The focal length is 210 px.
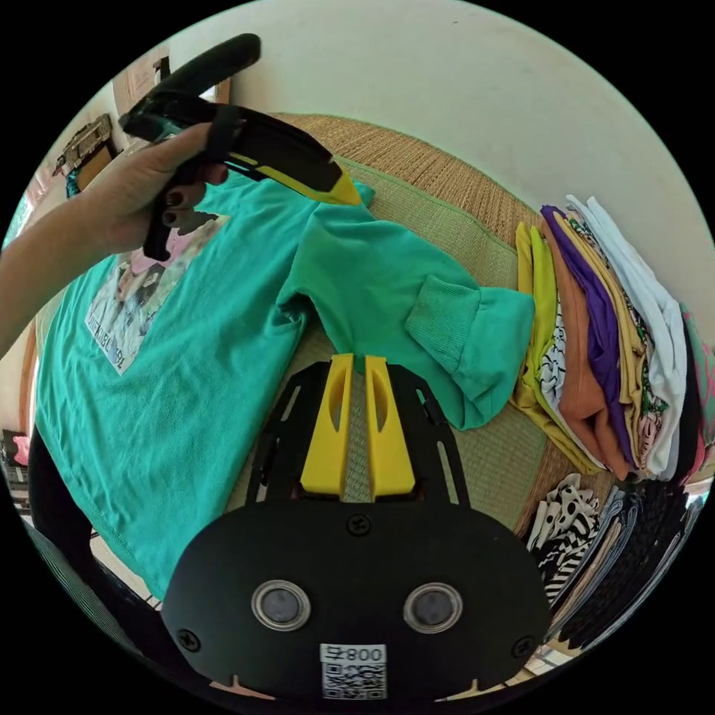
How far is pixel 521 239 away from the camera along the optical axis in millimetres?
313

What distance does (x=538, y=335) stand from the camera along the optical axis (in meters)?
0.221

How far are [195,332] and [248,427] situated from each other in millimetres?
131

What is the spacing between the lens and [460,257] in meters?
0.273

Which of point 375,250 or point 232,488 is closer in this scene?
point 232,488

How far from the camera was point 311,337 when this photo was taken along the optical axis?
0.721 feet

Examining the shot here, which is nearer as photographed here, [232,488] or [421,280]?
[232,488]

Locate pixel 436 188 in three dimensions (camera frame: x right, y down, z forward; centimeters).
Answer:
(15.9, -34.3, 32.6)

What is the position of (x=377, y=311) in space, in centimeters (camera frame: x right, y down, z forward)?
(2.2, -5.1, 22.9)

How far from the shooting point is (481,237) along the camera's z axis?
0.977 feet

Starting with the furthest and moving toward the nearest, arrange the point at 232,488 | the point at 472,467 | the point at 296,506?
the point at 472,467 > the point at 232,488 > the point at 296,506

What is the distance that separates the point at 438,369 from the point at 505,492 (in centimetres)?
19.9

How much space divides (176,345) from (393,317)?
26.0 cm

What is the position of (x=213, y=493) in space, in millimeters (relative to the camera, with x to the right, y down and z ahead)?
(-150, 139, 158)

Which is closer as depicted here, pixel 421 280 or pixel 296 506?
pixel 296 506

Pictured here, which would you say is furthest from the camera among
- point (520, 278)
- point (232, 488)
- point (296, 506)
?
point (520, 278)

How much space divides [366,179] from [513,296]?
12.48 inches

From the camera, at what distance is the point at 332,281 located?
22.2 cm

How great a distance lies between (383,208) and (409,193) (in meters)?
0.079

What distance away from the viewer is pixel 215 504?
0.155m

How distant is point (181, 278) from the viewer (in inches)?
8.45

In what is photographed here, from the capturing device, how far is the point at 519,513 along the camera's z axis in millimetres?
196
